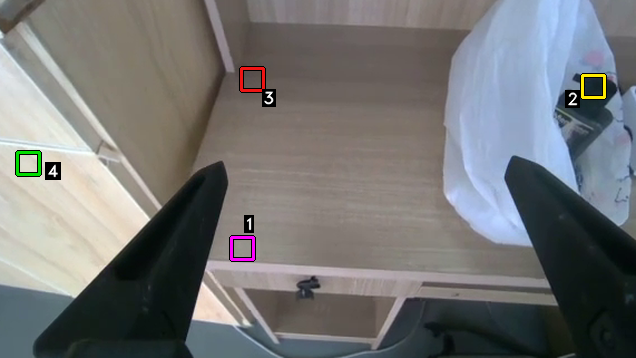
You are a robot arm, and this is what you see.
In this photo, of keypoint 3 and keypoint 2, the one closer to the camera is keypoint 2.
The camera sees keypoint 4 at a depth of 398 mm.
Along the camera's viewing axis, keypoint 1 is 411 mm out.
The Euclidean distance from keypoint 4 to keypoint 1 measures 243 mm.
